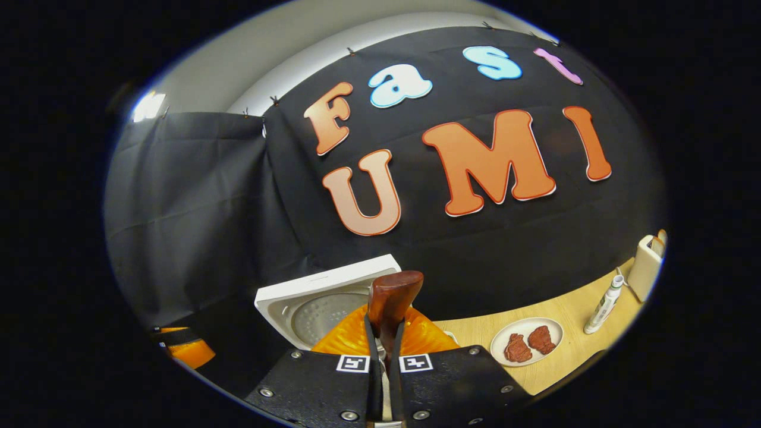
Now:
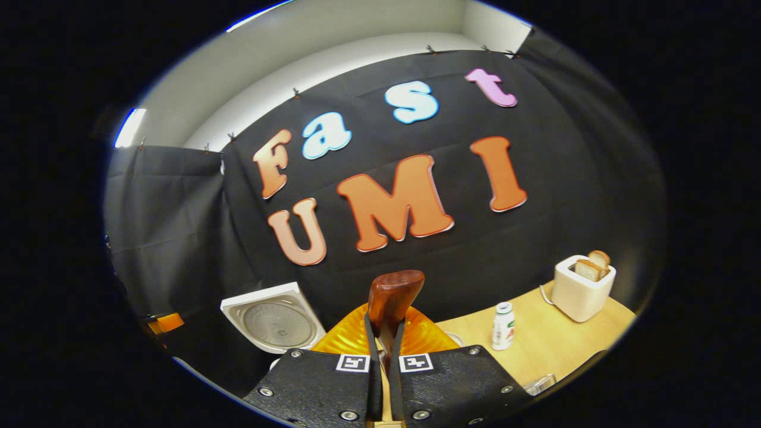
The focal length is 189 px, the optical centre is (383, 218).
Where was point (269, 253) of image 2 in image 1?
[320, 223]
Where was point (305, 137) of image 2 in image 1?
[372, 86]
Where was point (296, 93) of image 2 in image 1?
[351, 51]
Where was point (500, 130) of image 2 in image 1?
[580, 102]
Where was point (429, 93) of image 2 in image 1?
[507, 57]
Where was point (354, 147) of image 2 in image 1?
[437, 95]
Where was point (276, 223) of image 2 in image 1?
[333, 183]
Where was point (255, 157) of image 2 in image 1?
[307, 112]
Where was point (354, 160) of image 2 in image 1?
[439, 109]
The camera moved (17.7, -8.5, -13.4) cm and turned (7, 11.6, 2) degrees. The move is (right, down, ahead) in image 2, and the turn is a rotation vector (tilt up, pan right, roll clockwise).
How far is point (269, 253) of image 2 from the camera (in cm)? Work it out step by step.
Same point in image 1: (320, 223)
Lens distortion: too large to triangulate
Depth ≈ 86.1 cm
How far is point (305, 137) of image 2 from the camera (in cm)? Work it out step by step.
Same point in image 1: (372, 86)
Lens distortion: too large to triangulate
Depth ≈ 74.4 cm
